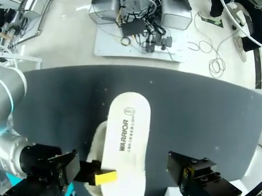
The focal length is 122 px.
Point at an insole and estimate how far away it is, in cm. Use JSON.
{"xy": [128, 143], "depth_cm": 18.9}
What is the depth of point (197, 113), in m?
0.293
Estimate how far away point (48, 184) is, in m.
0.055
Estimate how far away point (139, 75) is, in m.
0.308
